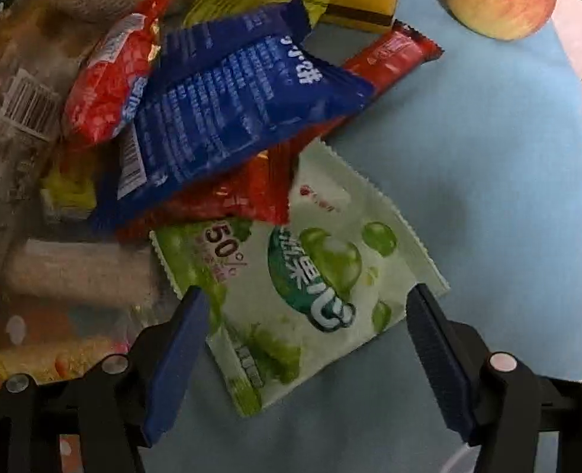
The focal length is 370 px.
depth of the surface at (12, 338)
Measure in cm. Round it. 16 centimeters.
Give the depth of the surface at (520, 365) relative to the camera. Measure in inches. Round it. 3 inches.
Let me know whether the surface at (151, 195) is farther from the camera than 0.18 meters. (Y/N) N.
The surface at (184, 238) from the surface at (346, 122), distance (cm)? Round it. 10 centimeters.
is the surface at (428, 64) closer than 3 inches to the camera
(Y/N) N.
